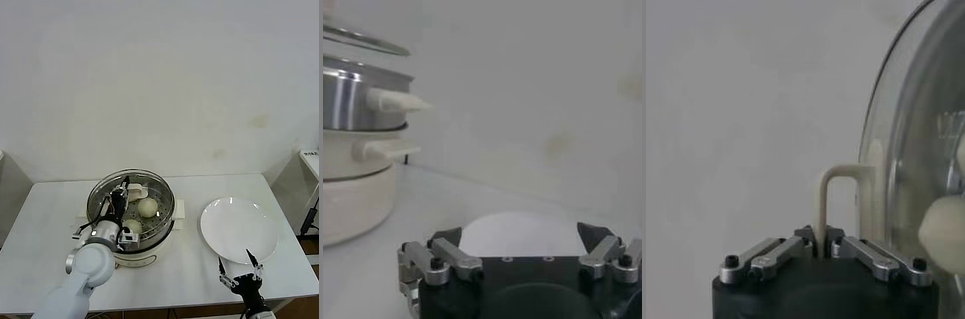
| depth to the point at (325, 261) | 340 mm |
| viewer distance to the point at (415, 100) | 368 mm |
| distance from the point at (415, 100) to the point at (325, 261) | 215 mm |
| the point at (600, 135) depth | 661 mm |
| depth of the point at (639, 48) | 618 mm |
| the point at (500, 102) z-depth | 695 mm |
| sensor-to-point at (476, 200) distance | 610 mm |
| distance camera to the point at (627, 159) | 659 mm |
